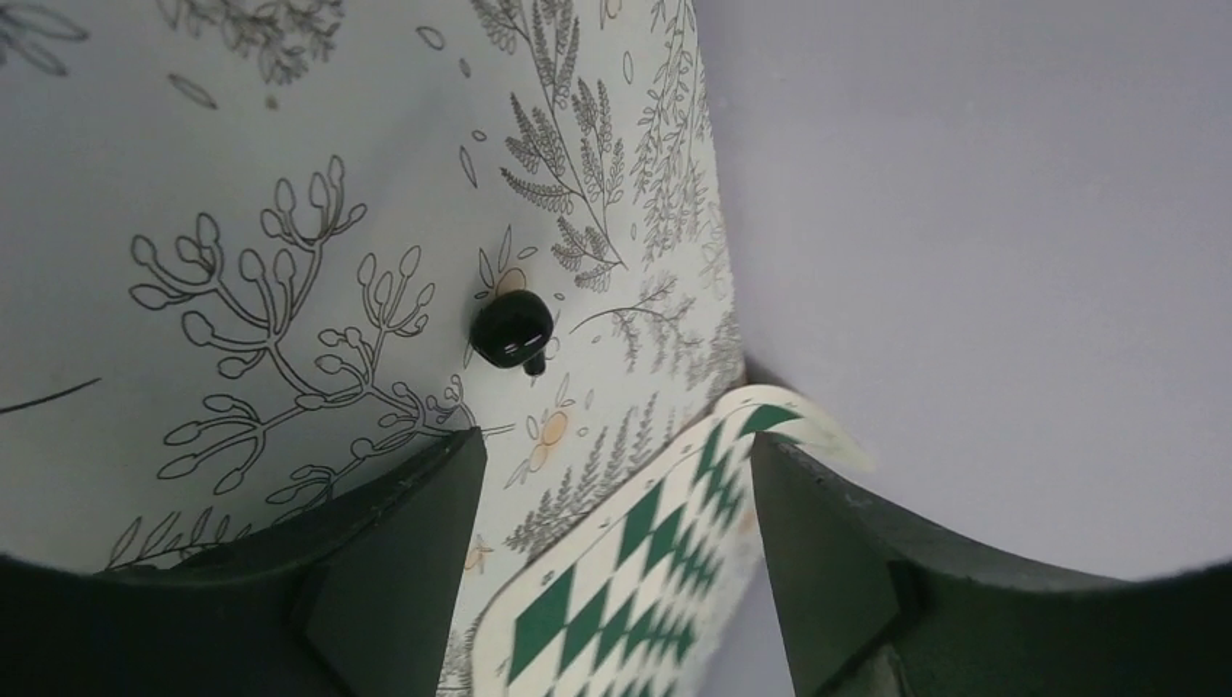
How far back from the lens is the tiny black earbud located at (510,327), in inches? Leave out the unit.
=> 5.3
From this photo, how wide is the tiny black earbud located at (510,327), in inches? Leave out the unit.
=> 0.7
